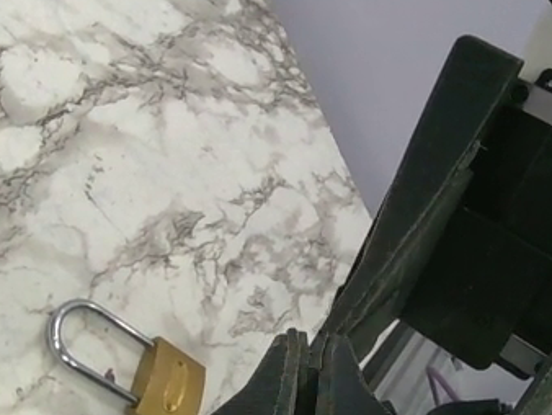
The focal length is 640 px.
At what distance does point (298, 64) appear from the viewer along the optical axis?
80.8cm

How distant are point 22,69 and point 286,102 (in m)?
0.331

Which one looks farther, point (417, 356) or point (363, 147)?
point (363, 147)

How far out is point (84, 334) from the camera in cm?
39.8

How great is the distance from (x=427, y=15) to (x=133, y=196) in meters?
0.425

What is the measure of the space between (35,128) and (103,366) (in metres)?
0.159

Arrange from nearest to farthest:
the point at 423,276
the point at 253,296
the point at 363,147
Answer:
the point at 423,276, the point at 253,296, the point at 363,147

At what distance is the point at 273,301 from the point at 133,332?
6.82 inches

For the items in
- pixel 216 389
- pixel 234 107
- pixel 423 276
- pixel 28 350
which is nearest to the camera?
pixel 423 276

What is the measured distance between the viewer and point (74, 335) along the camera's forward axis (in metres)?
0.392

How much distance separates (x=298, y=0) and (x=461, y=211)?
0.637m

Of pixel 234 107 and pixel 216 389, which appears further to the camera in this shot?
pixel 234 107

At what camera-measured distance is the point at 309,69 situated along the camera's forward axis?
805 millimetres

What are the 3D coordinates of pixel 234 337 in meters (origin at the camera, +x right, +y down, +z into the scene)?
(-0.032, 0.103, 0.503)

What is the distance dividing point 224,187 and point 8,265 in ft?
0.737

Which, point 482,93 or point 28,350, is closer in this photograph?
point 482,93

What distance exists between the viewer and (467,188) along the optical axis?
20.2 cm

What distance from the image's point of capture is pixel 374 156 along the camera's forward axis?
0.792 meters

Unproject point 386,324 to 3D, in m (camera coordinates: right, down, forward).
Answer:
(0.036, 0.038, 0.204)

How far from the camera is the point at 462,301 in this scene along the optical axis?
213mm

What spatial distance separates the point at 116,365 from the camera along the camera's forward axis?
0.406m

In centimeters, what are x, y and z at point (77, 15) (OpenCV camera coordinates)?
(-14.5, -14.0, 50.4)

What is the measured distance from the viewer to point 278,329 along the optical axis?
0.552 m
